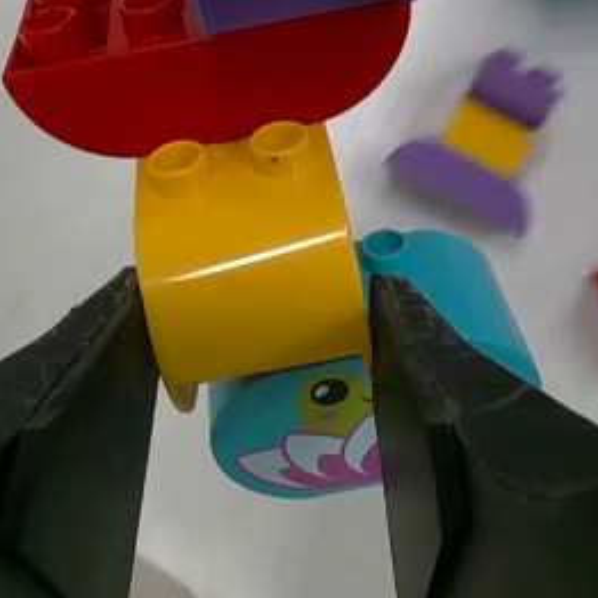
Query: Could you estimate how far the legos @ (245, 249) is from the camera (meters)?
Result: Looks like 0.131 meters.
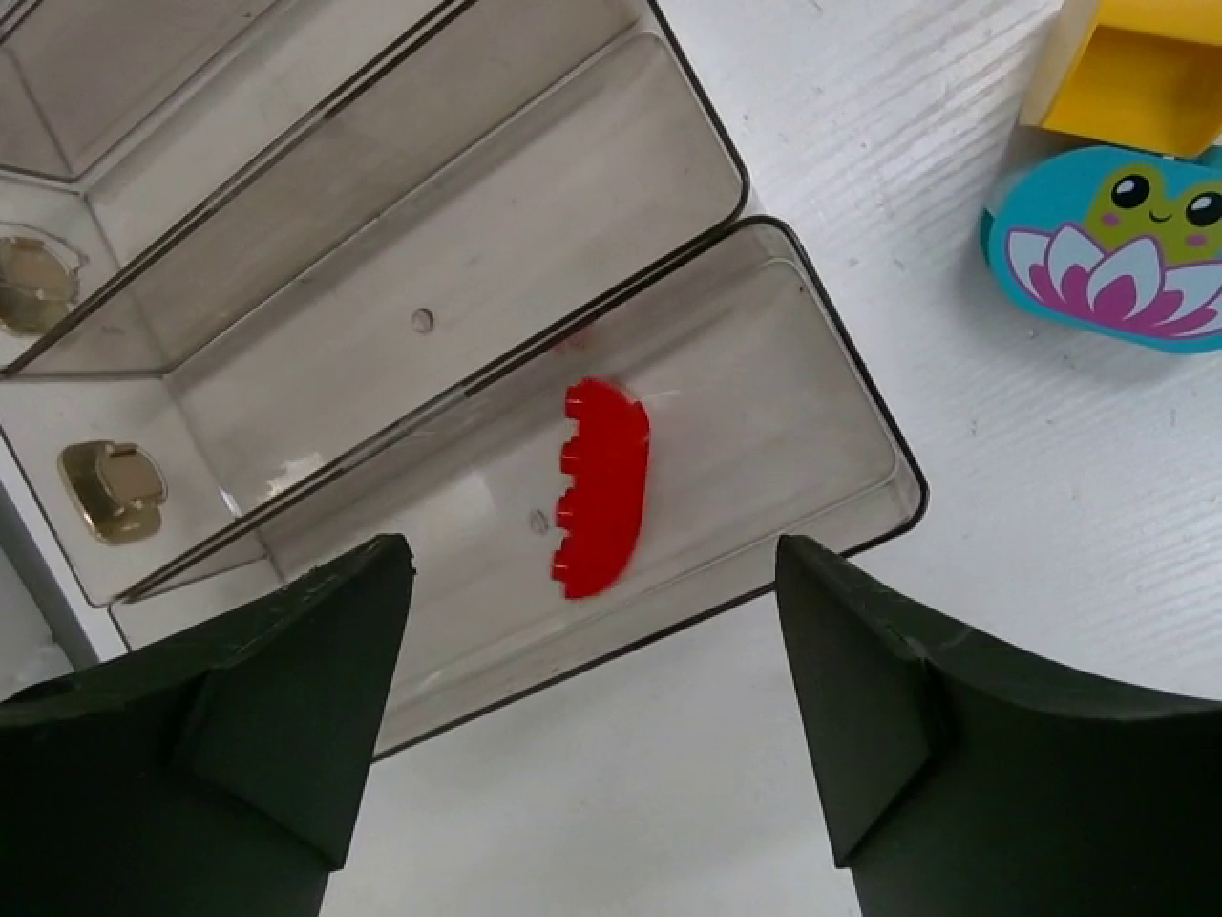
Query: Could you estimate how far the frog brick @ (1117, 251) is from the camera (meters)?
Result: Looks like 0.165 meters.
